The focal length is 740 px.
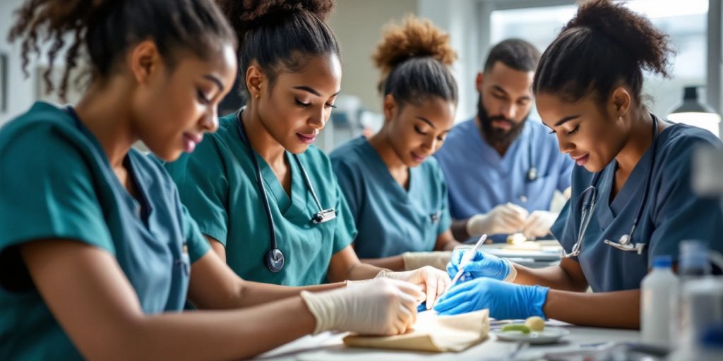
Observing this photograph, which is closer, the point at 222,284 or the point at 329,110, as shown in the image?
the point at 222,284

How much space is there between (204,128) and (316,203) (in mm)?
743

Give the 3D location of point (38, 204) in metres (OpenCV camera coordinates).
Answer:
(-0.47, 0.04, 1.07)

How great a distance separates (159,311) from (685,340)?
2.78ft

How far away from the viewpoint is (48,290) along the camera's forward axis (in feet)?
3.52

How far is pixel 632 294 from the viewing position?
4.87ft

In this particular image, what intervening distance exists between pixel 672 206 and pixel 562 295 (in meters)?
0.29

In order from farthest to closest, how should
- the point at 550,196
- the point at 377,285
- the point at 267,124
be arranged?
the point at 550,196
the point at 267,124
the point at 377,285

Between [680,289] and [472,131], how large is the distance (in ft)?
7.23

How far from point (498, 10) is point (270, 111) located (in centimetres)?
281

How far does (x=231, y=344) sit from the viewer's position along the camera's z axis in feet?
3.89

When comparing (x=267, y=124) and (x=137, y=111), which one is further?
(x=267, y=124)

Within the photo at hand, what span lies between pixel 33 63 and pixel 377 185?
3.37m

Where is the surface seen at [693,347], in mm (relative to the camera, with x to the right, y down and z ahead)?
(397, 200, 885)

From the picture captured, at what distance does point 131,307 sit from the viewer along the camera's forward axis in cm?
110

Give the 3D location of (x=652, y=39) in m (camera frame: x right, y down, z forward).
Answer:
(0.65, -0.32, 1.67)

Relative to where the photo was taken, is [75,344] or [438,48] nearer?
[75,344]

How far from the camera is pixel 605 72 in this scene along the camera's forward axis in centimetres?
163

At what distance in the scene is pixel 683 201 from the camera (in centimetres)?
145

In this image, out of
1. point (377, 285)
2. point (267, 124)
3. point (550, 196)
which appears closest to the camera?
point (377, 285)

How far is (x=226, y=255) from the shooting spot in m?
1.82

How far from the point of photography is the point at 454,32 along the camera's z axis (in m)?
4.09

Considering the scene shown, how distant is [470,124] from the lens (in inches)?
128
